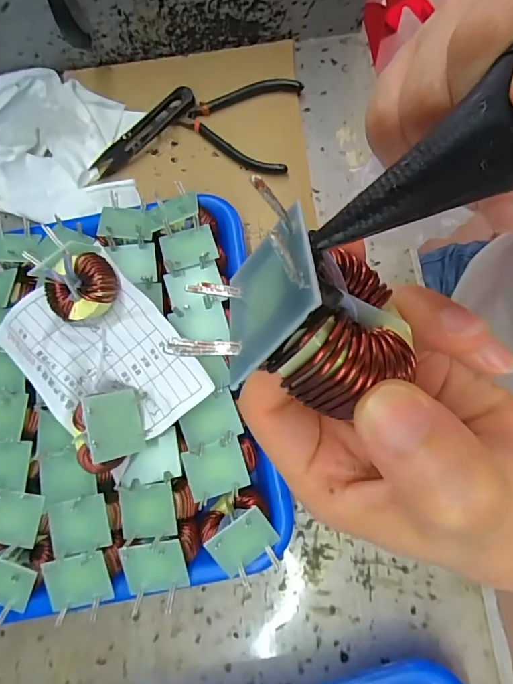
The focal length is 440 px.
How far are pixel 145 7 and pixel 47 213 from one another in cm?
18.0

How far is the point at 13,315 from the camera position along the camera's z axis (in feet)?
0.93

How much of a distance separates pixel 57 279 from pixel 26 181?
0.15 meters

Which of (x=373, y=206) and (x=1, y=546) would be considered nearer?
(x=373, y=206)

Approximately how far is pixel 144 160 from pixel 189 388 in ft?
0.68

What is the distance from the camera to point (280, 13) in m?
0.34

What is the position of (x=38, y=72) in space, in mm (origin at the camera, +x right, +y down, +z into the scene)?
(-190, -238, 378)

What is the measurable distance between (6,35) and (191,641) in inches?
18.18

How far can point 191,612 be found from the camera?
304 millimetres

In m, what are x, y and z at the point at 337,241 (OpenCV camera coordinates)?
(0.017, -0.022, 0.092)

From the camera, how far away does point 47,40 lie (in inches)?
13.85

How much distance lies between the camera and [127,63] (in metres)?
0.38

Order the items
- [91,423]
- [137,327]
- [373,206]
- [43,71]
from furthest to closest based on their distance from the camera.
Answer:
[43,71], [137,327], [91,423], [373,206]

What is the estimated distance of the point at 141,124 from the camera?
0.36 m

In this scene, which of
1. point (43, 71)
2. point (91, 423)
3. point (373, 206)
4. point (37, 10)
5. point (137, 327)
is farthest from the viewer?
point (43, 71)

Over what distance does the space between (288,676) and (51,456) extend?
19.7 centimetres

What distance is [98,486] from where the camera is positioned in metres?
0.28

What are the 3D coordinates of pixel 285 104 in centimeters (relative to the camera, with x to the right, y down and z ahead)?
(2.5, -20.4, 35.8)

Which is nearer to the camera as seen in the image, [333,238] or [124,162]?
[333,238]

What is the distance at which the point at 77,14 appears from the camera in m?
0.33

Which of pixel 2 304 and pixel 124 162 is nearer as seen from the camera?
pixel 2 304

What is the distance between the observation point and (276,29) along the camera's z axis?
358 mm

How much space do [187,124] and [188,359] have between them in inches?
8.38
